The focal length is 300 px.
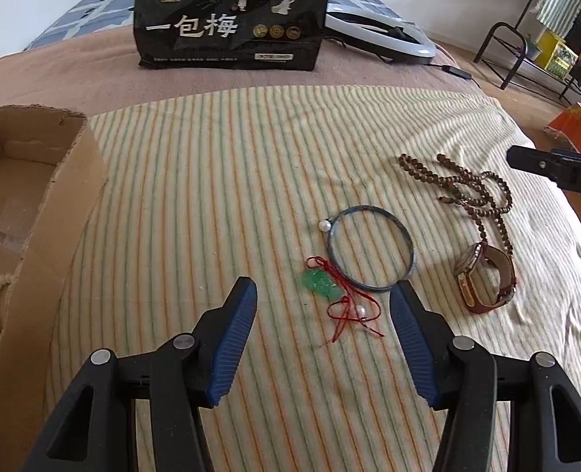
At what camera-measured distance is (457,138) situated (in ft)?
1.00

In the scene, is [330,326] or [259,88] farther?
[259,88]

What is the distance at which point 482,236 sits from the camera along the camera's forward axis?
8.91 inches

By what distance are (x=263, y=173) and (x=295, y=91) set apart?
12.6 cm

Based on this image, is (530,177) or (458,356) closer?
(458,356)

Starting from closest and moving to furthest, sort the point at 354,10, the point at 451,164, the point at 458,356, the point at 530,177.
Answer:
the point at 458,356, the point at 451,164, the point at 530,177, the point at 354,10

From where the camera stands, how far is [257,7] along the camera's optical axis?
267 mm

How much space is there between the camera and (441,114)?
0.33 m

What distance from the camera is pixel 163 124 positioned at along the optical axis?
247mm

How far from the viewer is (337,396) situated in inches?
6.26

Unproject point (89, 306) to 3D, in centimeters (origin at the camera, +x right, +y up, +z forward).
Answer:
(-13.4, -4.9, 15.9)

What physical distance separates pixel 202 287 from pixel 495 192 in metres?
0.31

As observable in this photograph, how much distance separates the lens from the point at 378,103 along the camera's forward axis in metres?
0.31

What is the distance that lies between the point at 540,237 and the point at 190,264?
358mm

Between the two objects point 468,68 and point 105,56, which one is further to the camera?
point 468,68

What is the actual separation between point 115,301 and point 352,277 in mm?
161

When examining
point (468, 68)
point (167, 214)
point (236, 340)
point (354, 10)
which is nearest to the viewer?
point (236, 340)

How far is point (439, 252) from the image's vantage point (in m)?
0.22

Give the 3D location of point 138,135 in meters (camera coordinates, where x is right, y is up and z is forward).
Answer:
(-0.143, 0.089, 0.237)

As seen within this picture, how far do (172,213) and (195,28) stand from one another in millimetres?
235

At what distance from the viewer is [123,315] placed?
16.2 centimetres

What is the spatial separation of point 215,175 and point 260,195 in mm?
41

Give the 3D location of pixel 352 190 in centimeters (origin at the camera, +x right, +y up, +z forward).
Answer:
(5.1, 3.7, 23.7)
